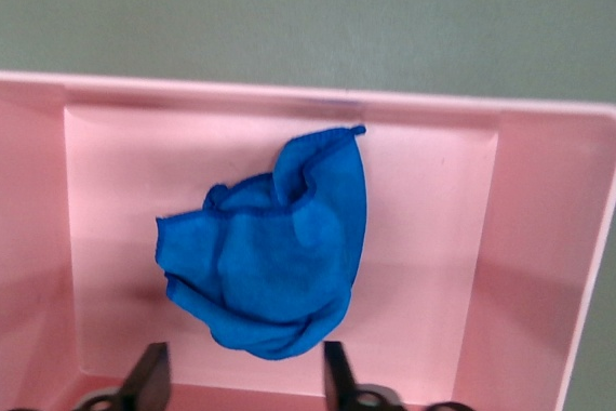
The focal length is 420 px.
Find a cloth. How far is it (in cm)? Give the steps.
Location: (262, 263)
Edge pixels: (187, 311), (365, 206)
Apparent size = √((365 − 187)² + (311 − 206)²) = 207 px
True size ≈ 13.5 cm
Distance = focal length × true size / apparent size = 420 × 13.5 / 207 = 27.4 cm
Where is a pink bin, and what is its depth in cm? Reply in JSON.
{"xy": [59, 168], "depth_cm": 29.3}
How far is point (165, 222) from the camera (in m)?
0.280
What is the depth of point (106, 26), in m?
0.281
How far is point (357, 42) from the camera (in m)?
0.274
